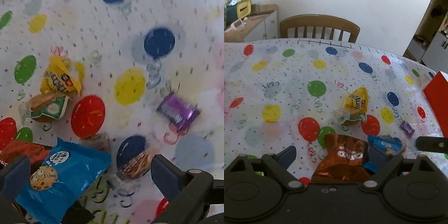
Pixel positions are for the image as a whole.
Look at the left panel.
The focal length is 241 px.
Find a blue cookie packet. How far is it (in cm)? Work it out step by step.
Location: (61, 176)
Edge pixels: (41, 164), (82, 193)
Size in pixels = √((82 - 41)² + (193 - 164)²) = 50 px
Physical size ≈ 4.3 cm
Distance = focal length × physical size / size in pixels = 241 × 4.3 / 50 = 20.7 cm
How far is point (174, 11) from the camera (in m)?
0.283
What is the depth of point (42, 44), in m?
0.365
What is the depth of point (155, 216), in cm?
19.5
